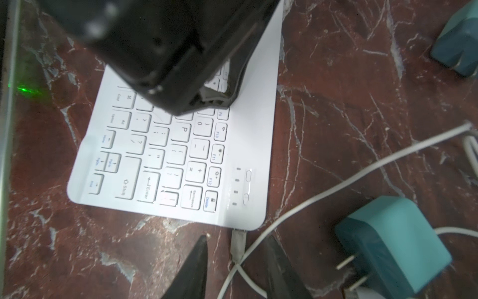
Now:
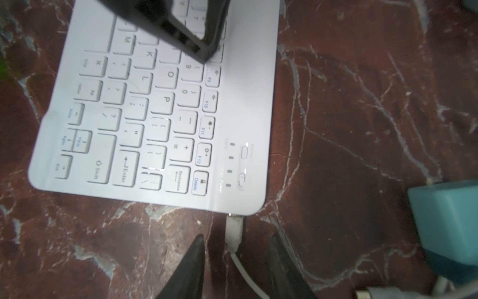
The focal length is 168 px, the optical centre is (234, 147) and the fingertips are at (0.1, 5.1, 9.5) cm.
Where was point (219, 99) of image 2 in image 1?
[228, 130]
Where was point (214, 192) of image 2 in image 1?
[222, 210]
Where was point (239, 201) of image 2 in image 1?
[243, 218]
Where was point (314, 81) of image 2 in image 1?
[308, 116]
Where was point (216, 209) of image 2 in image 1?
[223, 224]
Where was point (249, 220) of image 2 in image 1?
[251, 234]
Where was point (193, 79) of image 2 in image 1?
[207, 112]
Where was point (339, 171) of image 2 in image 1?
[329, 194]
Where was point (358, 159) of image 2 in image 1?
[345, 184]
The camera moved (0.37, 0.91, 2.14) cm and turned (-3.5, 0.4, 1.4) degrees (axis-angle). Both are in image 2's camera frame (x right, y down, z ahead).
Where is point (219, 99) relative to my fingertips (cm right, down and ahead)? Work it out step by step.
In image 1: (228, 130)
Lens distortion: small, but non-square pixels can throw off triangulation
Depth ≈ 11.2 cm
Right of the camera ≈ -1.0 cm
Down from the camera ≈ -3.0 cm
From the fingertips = (right, down, depth) − fingertips = (-1.0, -3.0, 11.2) − (0.1, 5.1, 9.5) = (-1.1, -8.1, 1.7) cm
Between the fingers? no
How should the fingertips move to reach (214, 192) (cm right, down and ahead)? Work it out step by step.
In image 1: (222, 210)
Lens distortion: small
With the camera's turn undone = (222, 210) rotated by (3.5, -0.4, -1.4) degrees = (222, 199)
Disparity in x = 222 − 214 = 8 px, too small to triangulate
Depth ≈ 10.3 cm
Right of the camera ≈ -1.3 cm
Down from the camera ≈ 2.6 cm
From the fingertips = (right, down, depth) − fingertips = (-1.3, 2.6, 10.3) − (0.1, 5.1, 9.5) = (-1.4, -2.5, 0.8) cm
Between the fingers? no
